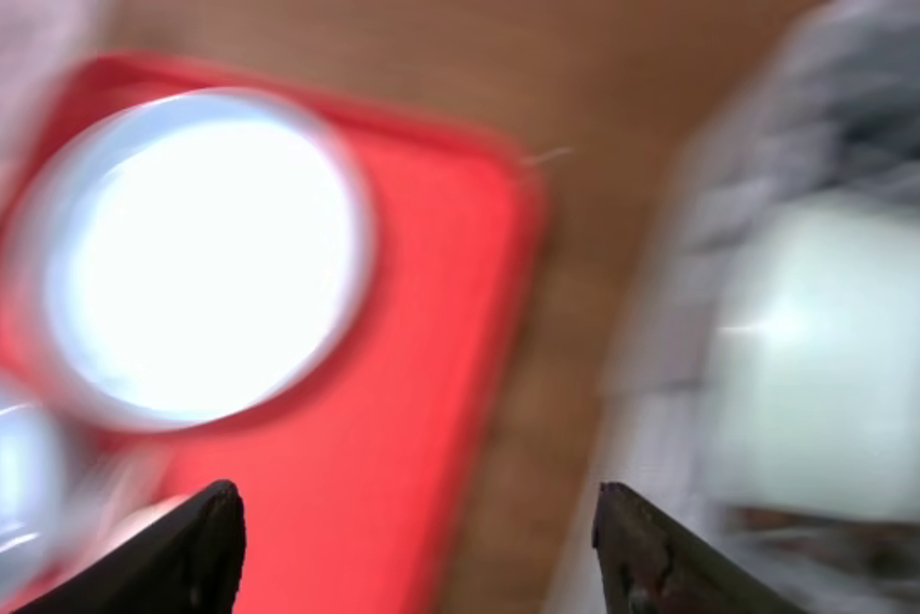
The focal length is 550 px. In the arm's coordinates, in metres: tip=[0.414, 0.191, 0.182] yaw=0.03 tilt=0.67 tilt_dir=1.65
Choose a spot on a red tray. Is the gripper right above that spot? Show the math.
Red tray: pixel (346, 457)
Spot straight below the gripper: (436, 463)
Offset right in the image ≈ -0.046 m
Offset up in the image ≈ 0.002 m
Image right, in the arm's axes = (cos(yaw), sin(yaw)) = (cos(0.03), sin(0.03)) = (1.000, 0.030)
Image up, in the arm's axes = (-sin(yaw), cos(yaw)) = (-0.030, 1.000)
Move = offset right × image right + offset up × image up = -0.046 × (1.000, 0.030) + 0.002 × (-0.030, 1.000) = (-0.046, 0.001) m
Target = tip + move = (0.414, 0.191) + (-0.046, 0.001) = (0.368, 0.192) m
Distance to move = √((-0.046)² + 0.001²) = 0.046 m
Lined up (within 0.02 m)? 0.046 ≥ 0.02, so no
